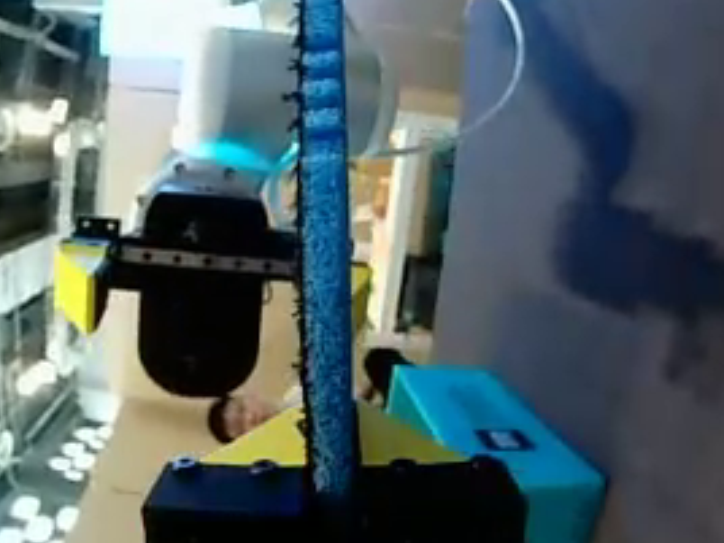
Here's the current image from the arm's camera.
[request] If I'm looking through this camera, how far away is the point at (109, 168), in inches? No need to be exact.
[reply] 91 inches, roughly.
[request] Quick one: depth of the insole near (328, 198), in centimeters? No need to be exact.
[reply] Roughly 8 centimeters from the viewpoint.
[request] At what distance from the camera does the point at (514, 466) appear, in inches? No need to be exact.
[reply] Somewhere near 20 inches.
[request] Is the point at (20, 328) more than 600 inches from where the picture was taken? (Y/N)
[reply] N
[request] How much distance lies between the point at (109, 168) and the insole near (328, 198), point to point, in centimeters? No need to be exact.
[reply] 254 centimeters
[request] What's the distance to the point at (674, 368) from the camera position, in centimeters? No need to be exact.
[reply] Maybe 42 centimeters.
